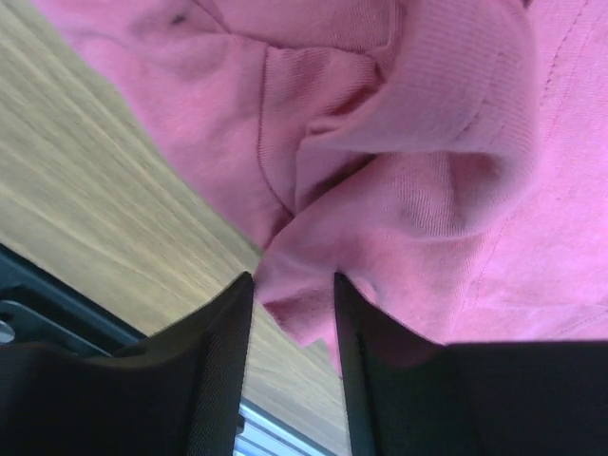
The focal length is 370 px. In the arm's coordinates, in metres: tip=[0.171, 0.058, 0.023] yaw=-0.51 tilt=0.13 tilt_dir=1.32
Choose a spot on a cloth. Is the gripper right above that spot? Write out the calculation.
Cloth: pixel (410, 146)
Going straight down, the gripper lands at: (291, 279)
Error right in the image ≈ 0.034 m
Error up in the image ≈ 0.067 m
Image right, in the arm's axes = (cos(yaw), sin(yaw)) = (cos(-0.51), sin(-0.51)) = (0.873, -0.488)
Image up, in the arm's axes = (-sin(yaw), cos(yaw)) = (0.488, 0.873)
Move = error right × image right + error up × image up = 0.034 × (0.873, -0.488) + 0.067 × (0.488, 0.873) = (0.062, 0.042) m
Target = tip + move = (0.171, 0.058) + (0.062, 0.042) = (0.233, 0.100) m
Distance to move = √(0.062² + 0.042²) = 0.075 m
Lined up (within 0.02 m)? 0.075 ≥ 0.02, so no
